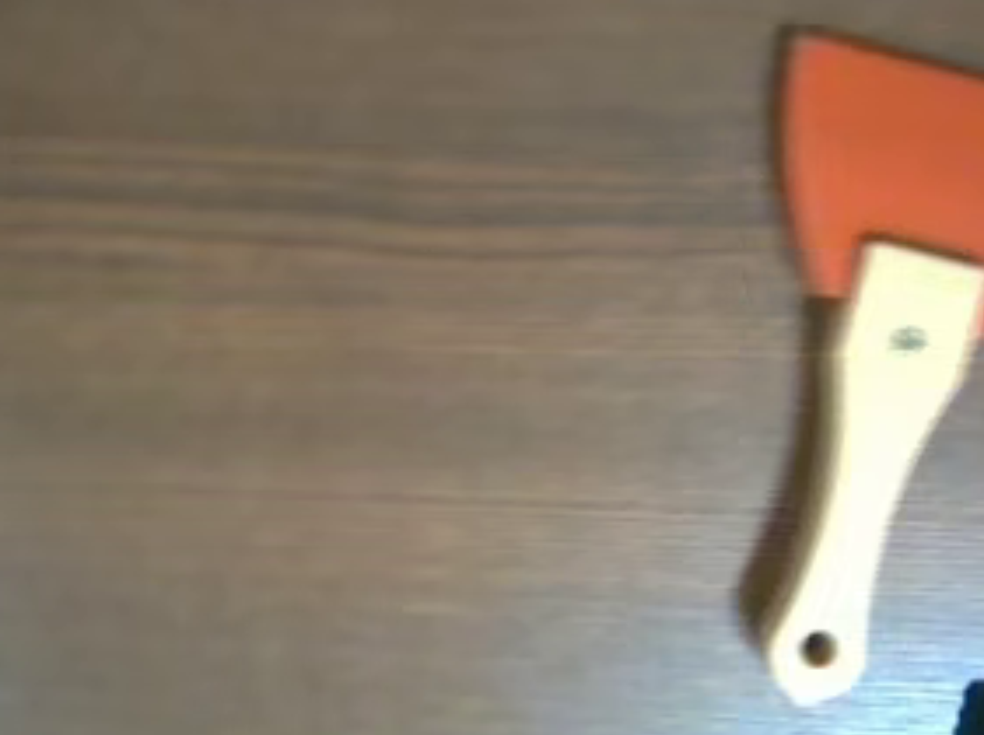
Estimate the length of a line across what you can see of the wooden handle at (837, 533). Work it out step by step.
True span ~ 12.6 cm
Edges: (785, 687), (933, 257)
Apparent span = sqrt((933 - 785)**2 + (687 - 257)**2) = 455 px
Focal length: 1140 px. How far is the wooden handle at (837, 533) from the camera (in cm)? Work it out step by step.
Distance = focal length * true span / apparent span = 1140 * 12.6 / 455 = 31.6 cm
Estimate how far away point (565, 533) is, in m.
0.333
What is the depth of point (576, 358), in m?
0.332
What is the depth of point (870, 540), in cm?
31.3
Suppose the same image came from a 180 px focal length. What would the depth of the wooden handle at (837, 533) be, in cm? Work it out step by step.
Distance = focal length * true span / apparent span = 180 * 12.6 / 455 = 5.0 cm
